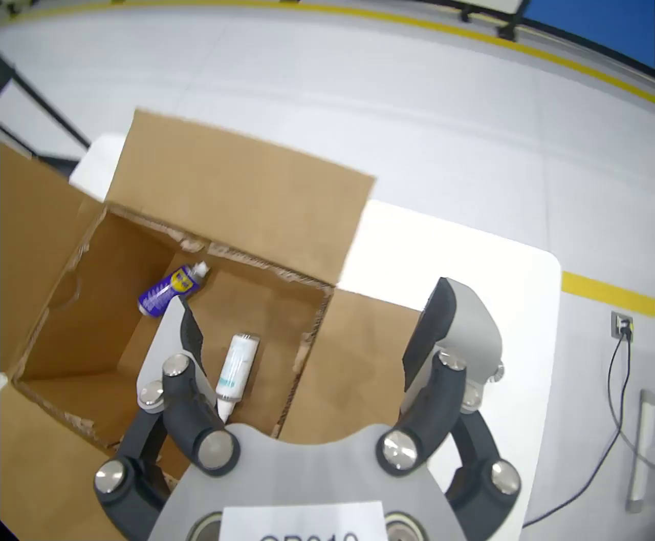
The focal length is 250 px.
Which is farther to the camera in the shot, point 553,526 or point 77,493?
point 553,526

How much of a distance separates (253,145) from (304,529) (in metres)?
0.30

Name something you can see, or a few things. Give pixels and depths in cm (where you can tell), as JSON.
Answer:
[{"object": "blue spray can", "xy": [171, 290]}, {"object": "white bottle", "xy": [239, 366], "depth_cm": 34.8}]

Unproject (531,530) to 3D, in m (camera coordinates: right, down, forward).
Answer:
(0.731, 0.889, 0.752)

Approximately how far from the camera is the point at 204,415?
68 mm

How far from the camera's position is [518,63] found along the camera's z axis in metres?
1.45

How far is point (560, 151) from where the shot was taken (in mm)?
1266

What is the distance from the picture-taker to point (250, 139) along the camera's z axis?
0.27 m

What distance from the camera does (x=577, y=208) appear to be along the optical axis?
1.17 m

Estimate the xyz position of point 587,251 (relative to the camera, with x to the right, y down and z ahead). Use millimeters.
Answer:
(1277, -93, 1099)

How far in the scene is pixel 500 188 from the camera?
120.0 centimetres

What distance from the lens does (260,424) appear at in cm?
35.8

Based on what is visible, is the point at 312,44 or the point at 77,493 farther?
the point at 312,44

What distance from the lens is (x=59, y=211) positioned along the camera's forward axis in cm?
26.6

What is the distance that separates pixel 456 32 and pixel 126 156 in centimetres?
222.8

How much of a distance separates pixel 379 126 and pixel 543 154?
90.5cm

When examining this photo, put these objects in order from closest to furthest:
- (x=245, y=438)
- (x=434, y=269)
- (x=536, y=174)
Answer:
1. (x=245, y=438)
2. (x=434, y=269)
3. (x=536, y=174)

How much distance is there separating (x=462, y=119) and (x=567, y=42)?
113.7cm
